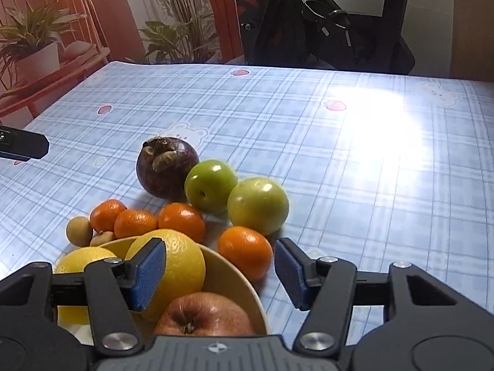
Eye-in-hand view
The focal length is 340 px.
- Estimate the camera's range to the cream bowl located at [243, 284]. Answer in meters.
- Approximately 0.196 m
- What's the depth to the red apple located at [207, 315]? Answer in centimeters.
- Approximately 15.4 cm
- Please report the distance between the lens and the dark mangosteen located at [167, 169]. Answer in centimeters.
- Approximately 27.3 cm
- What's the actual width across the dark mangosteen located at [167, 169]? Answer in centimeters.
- Approximately 4.6 cm
